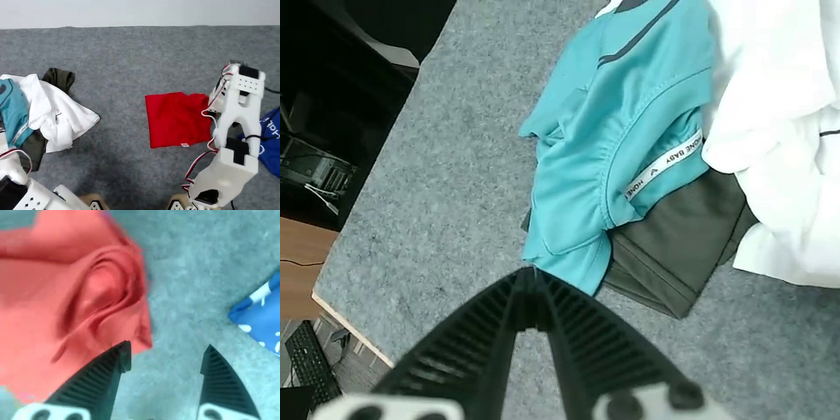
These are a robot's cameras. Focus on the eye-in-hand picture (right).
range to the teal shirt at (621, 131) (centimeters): 26.0
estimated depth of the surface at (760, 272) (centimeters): 24.5
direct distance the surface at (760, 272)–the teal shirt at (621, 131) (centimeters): 12.4
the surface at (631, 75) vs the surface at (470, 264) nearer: surface at (631, 75)
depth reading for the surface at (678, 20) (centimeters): 23.5
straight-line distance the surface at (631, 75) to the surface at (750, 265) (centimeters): 14.0
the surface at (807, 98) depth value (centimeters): 21.1
